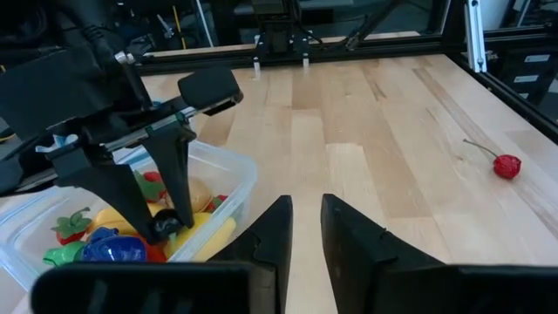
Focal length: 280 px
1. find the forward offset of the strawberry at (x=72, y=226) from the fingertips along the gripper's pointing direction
11.6 cm more.
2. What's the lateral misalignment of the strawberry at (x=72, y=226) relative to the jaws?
Looks like 19.6 cm to the left.
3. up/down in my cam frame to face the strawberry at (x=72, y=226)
Down from the camera's view.
